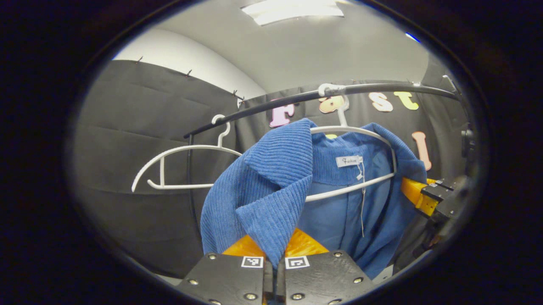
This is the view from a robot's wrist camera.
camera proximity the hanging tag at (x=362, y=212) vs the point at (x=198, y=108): the hanging tag at (x=362, y=212)
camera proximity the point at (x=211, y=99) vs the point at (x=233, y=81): the point at (x=211, y=99)
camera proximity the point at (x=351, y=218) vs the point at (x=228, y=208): the point at (x=228, y=208)
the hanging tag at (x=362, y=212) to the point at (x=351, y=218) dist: 3.4 centimeters
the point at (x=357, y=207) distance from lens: 16.8 centimeters
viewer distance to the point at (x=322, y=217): 16.0 centimeters
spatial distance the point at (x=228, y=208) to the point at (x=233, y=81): 205.5 centimeters
